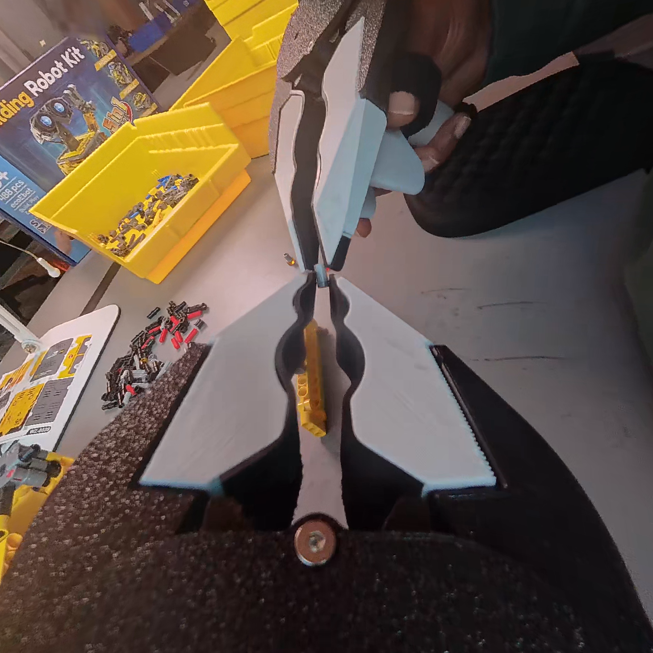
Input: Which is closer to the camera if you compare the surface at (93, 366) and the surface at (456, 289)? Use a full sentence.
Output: Of the surface at (93, 366) and the surface at (456, 289), the shallower in depth is the surface at (456, 289).
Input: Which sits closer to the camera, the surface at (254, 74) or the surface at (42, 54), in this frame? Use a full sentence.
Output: Of the surface at (254, 74) and the surface at (42, 54), the one in front from the camera's view is the surface at (254, 74).
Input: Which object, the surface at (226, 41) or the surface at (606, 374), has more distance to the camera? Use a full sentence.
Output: Of the surface at (226, 41) and the surface at (606, 374), the one farther from the camera is the surface at (226, 41).
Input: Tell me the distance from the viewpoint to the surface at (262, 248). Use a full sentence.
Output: The picture puts the surface at (262, 248) at a depth of 37.9 centimetres.
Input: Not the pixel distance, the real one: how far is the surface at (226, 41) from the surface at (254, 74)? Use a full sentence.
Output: The estimated distance from the surface at (254, 74) to the surface at (226, 41) is 66.2 centimetres.
